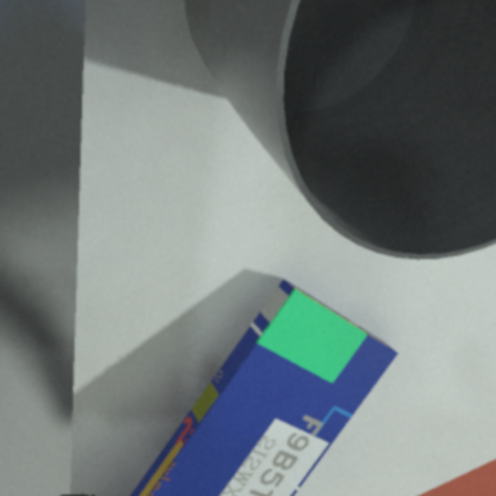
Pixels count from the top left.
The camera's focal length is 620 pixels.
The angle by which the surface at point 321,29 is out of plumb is 90°.
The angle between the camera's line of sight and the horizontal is 56°.
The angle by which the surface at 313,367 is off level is 11°.
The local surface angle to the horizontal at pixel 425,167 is 89°.
